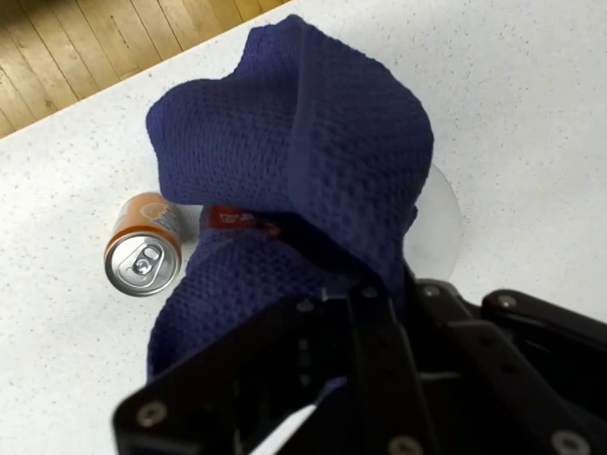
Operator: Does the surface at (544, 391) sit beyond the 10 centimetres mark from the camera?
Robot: No
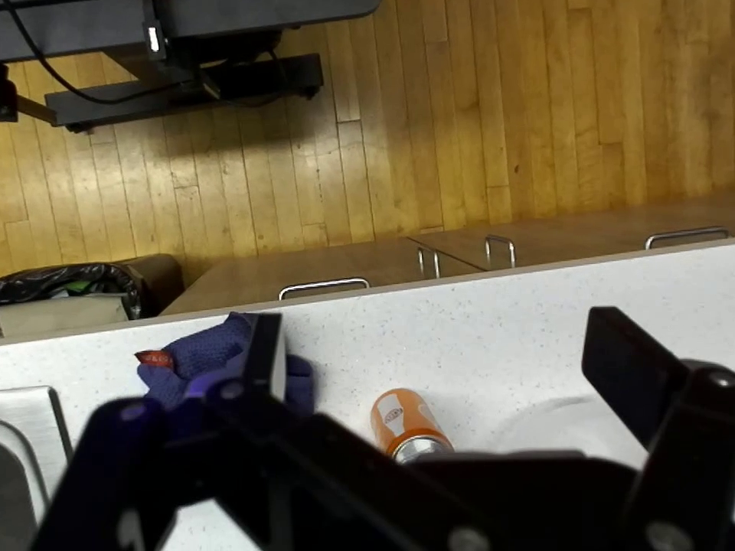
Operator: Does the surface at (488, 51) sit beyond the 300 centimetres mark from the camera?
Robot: No
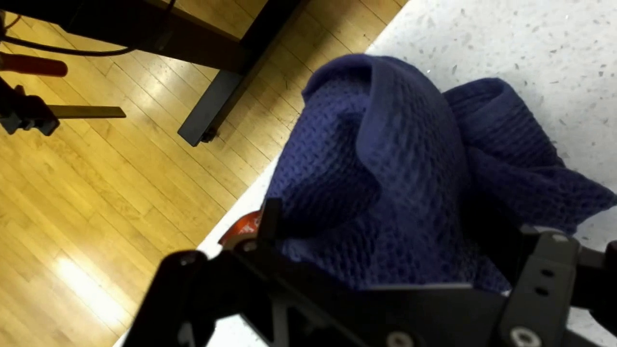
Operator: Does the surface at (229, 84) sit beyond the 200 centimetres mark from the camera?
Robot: No
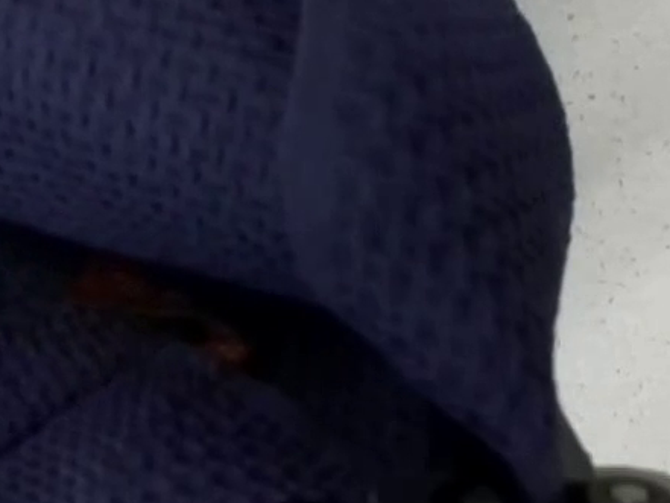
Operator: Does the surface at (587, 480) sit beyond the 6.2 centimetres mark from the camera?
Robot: Yes
